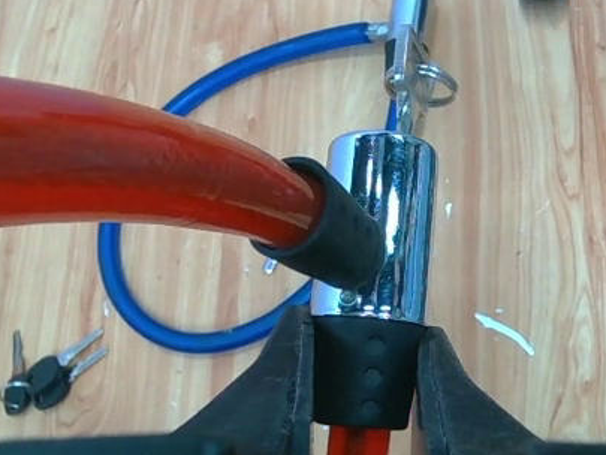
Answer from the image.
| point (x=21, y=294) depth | 17.4 in |
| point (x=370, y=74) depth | 15.0 in |
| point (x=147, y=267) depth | 16.0 in |
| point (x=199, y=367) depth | 14.5 in |
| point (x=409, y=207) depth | 5.1 in |
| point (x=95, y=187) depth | 2.4 in |
